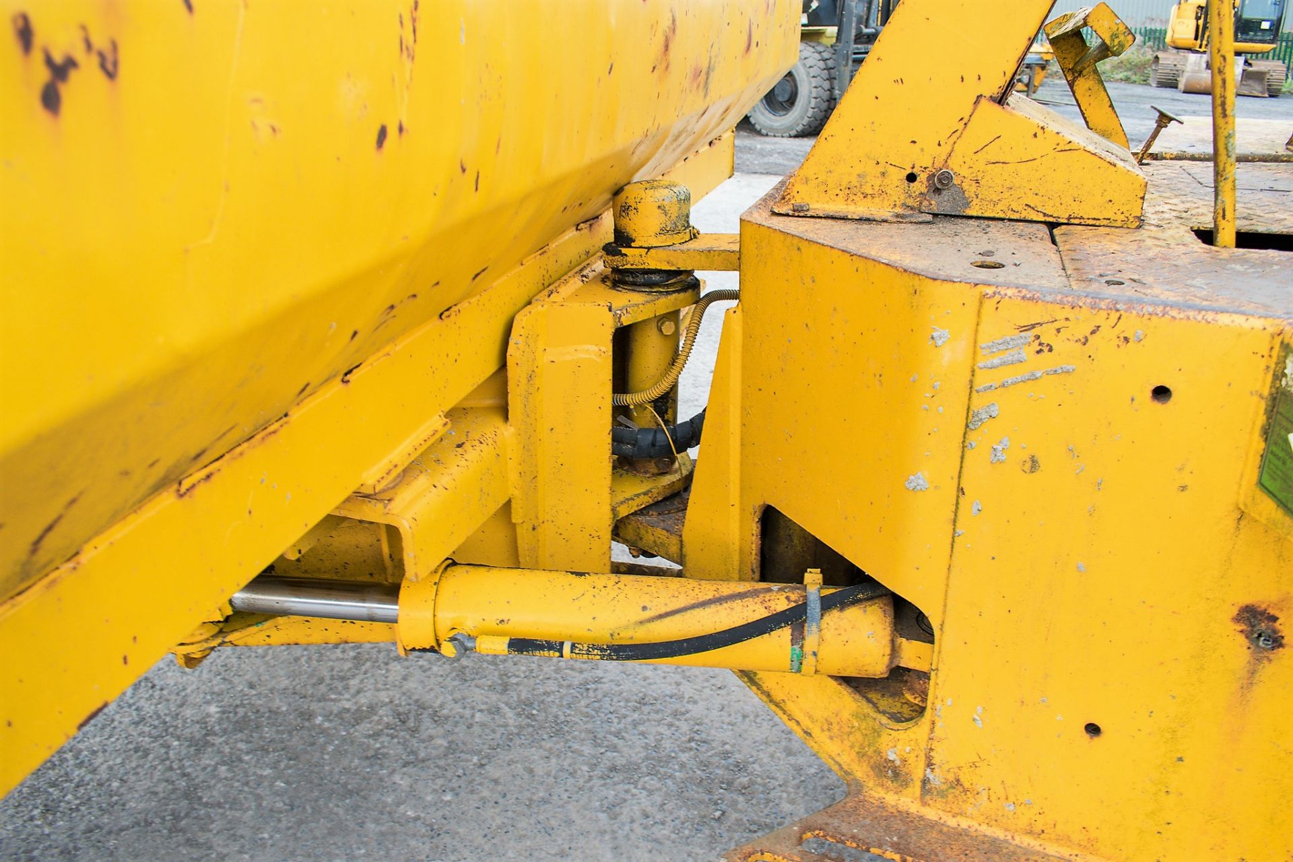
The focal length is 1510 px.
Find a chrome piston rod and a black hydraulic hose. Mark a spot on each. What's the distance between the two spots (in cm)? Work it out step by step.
Chrome piston rod: pixel (320, 599), depth ≈ 148.6 cm
Black hydraulic hose: pixel (698, 638), depth ≈ 145.7 cm
Difference in the image plane ≈ 37.5 cm
Depth difference = 148.6 − 145.7 = 2.9 cm
Distance = √(difference in the image plane² + depth difference²) = √(37.5² + 2.9²) = 37.6 cm
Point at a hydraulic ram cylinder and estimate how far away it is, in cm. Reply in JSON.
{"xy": [653, 619], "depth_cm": 147.6}
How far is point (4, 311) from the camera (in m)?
0.854
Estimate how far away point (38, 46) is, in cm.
84.4
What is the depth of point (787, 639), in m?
1.449
